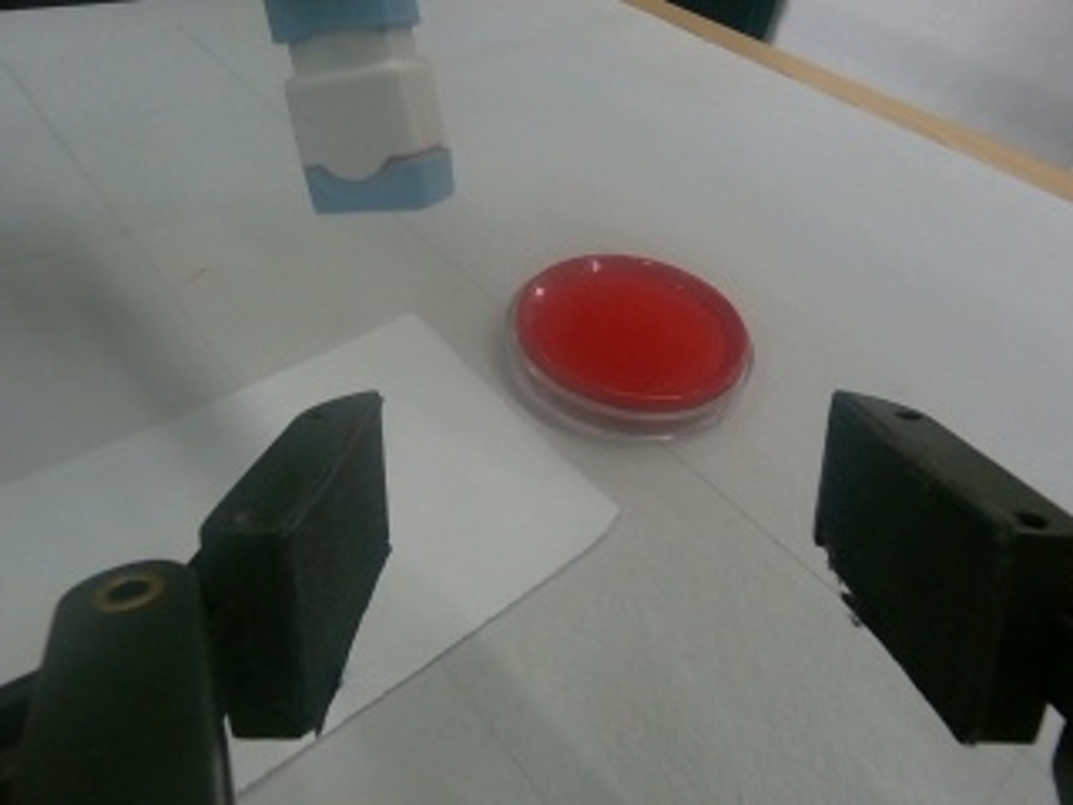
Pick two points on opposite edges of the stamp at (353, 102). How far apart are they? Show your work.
True size ≈ 2.6 cm
Opposite edges: (289, 117), (433, 84)
Size in pixels = √((433 - 289)² + (117 - 84)²) = 148 px
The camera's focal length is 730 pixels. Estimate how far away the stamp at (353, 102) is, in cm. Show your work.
Depth = focal length · true size / size in pixels = 730 · 2.6 / 148 = 12.8 cm
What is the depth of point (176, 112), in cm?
33.8
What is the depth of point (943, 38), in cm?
145.8
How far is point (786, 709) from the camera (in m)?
0.16
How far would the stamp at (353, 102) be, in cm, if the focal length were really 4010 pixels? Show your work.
Depth = focal length · true size / size in pixels = 4010 · 2.6 / 148 = 70.4 cm
